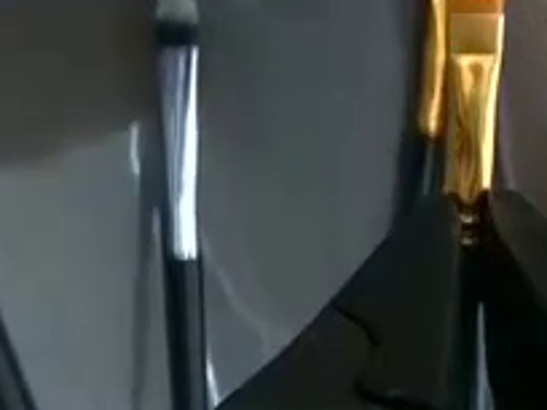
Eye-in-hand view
Any idea how far the spot at [97, 215] is from the spot at [146, 4] (millimeters)? No need to be exact.
Answer: 43 millimeters
Range to the spot at [146, 4] (millimeters)? No need to be exact.
Answer: 171 millimeters
Camera distance of the spot at [97, 215] (millimeters)? No need to be exact.
Answer: 182 millimeters
Is the spot at [422, 245] located more distant from the camera compared to the spot at [84, 387]? Write 1 for yes and 0 for no.
Answer: 0
